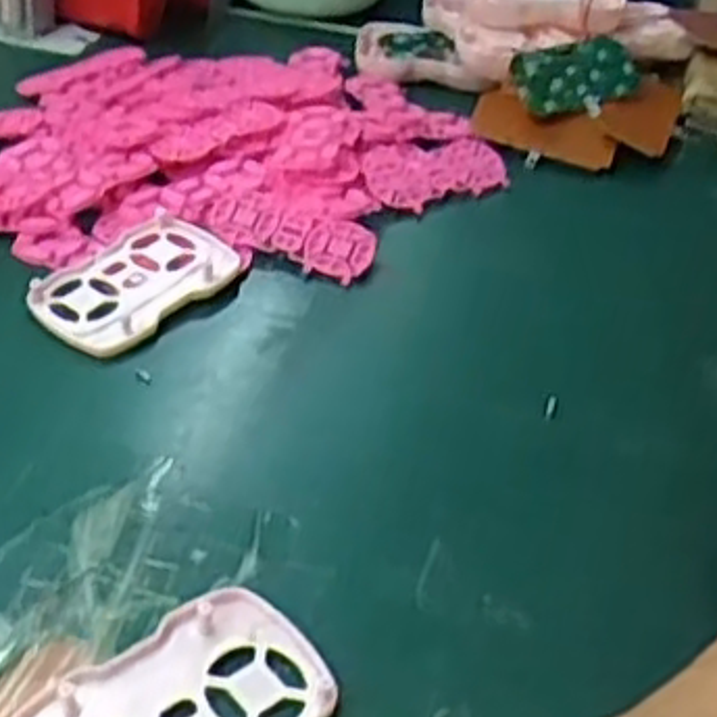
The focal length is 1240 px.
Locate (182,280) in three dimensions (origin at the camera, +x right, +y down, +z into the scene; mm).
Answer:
(-75, -33, 523)

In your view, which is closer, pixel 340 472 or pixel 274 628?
pixel 274 628

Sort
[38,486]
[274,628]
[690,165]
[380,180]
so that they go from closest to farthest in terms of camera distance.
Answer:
[274,628]
[38,486]
[380,180]
[690,165]

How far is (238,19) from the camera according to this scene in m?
0.763

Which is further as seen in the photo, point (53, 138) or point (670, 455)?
point (53, 138)

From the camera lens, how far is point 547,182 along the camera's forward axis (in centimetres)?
62.9

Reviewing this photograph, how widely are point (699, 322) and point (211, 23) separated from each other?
0.374 m

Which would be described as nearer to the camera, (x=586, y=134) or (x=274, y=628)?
(x=274, y=628)

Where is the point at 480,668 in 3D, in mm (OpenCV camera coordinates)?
(36, 93, 390)

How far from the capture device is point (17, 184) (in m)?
0.551

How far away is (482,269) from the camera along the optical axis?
55.7 centimetres

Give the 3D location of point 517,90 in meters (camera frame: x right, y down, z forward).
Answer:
(0.083, -0.140, 0.648)

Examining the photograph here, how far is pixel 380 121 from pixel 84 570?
322 mm

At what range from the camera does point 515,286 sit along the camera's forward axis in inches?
21.47

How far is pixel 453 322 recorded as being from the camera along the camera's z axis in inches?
20.43

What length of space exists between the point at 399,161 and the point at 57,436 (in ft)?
0.805

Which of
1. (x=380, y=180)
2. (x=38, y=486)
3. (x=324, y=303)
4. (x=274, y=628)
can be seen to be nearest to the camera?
(x=274, y=628)

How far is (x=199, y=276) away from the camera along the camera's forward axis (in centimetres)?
52.8

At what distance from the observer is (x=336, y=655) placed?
0.385 meters

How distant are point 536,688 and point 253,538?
0.101 meters

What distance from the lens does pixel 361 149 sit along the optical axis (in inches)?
24.26

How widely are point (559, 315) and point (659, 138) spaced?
0.567 ft

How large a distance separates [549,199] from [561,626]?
269 millimetres
